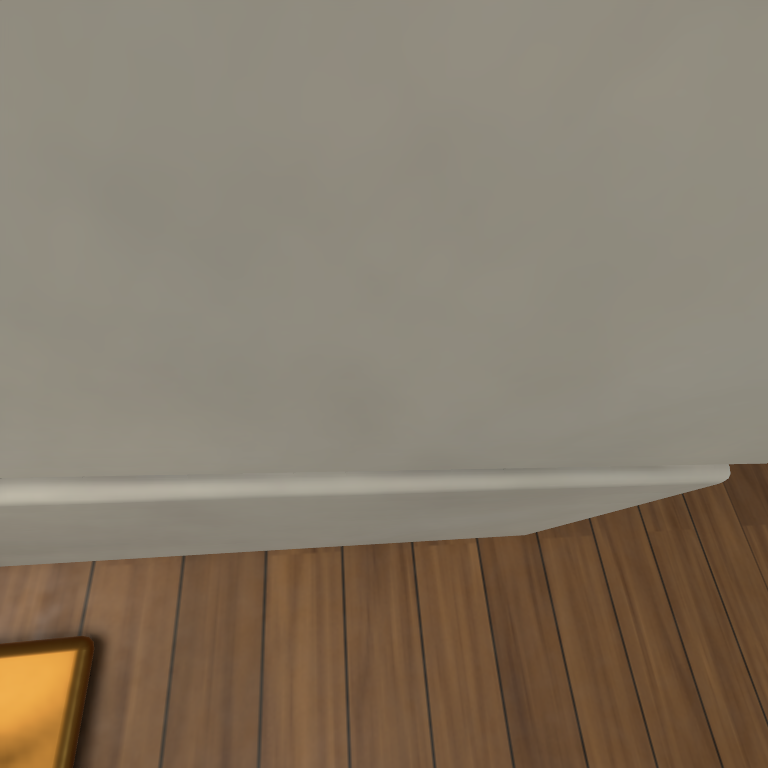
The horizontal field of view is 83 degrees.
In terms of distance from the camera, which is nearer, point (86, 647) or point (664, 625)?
point (86, 647)

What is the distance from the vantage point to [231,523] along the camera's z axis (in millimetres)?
452

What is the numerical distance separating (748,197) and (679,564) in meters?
1.141

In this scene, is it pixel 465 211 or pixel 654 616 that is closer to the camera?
pixel 465 211

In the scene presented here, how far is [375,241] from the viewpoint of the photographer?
106 mm

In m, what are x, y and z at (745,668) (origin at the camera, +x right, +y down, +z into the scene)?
(0.753, 0.593, 0.907)

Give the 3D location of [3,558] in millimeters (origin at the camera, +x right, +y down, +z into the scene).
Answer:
(-483, 221, 552)

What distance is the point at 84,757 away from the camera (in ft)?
2.057

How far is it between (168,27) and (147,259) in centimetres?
5.4

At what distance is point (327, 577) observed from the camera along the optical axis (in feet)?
2.634

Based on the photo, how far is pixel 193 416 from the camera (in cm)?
19.4

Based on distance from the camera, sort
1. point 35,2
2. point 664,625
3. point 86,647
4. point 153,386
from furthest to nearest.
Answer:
point 664,625, point 86,647, point 153,386, point 35,2

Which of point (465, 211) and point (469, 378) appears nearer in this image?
point (465, 211)

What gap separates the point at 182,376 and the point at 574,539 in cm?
98.7

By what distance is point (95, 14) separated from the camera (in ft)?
0.203

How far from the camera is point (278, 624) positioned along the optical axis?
0.753 metres

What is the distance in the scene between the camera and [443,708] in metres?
0.754

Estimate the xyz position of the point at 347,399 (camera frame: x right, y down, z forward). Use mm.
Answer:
(-16, 7, 190)

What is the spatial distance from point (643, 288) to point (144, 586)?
854mm

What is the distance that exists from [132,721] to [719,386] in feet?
2.835

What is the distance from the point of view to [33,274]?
107mm

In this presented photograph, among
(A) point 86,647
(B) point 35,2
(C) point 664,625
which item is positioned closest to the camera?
(B) point 35,2

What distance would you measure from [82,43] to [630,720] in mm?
1130
